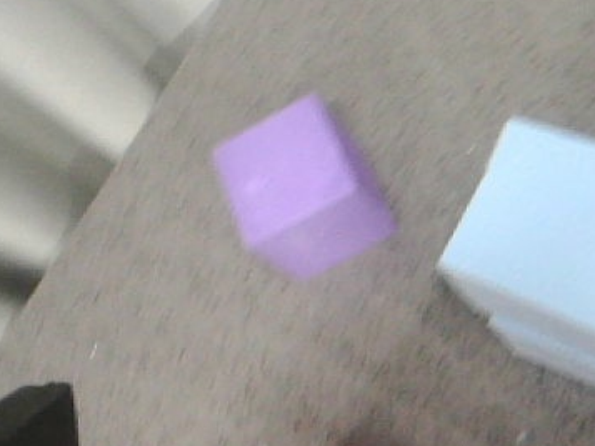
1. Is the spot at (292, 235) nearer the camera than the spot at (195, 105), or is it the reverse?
The closer one is the spot at (292, 235).
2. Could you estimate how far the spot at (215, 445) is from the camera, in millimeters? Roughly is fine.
That's 410 mm.
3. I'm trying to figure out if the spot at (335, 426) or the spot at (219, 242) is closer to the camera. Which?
It's the spot at (335, 426).
